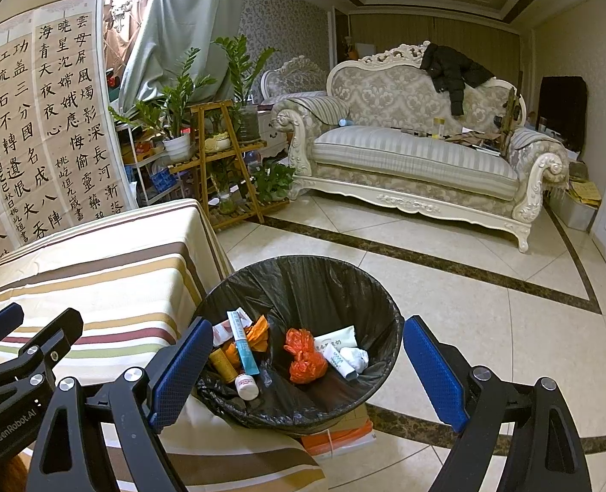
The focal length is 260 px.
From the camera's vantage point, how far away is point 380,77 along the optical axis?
1.687m

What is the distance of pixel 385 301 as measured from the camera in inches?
13.18

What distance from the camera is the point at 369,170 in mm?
1473

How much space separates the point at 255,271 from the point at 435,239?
1.265 meters

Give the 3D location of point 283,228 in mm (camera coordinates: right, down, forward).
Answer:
(-114, -105, 1560)

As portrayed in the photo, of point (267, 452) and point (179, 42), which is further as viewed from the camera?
point (179, 42)

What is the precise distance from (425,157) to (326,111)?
2.552ft

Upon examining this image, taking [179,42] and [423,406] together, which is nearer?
[423,406]

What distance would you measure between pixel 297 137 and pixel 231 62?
0.661 meters

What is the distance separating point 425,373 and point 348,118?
213.4 centimetres

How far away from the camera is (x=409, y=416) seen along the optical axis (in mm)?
637

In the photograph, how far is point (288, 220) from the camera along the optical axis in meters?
1.618

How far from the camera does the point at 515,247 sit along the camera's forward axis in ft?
4.065

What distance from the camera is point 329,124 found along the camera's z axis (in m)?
1.660

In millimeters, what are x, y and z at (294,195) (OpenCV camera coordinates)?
(-59, -348, 1793)

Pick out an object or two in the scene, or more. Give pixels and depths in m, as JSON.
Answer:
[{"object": "bin", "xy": [308, 282], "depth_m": 0.419}]

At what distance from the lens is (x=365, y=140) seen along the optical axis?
1.423 m

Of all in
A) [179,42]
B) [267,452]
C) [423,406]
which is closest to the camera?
[267,452]
